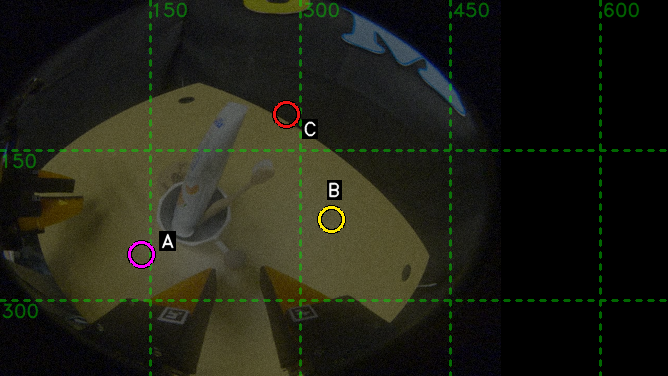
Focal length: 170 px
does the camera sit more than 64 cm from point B no
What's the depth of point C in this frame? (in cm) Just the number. 48
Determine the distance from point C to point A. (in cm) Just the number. 55
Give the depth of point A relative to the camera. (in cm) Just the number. 20
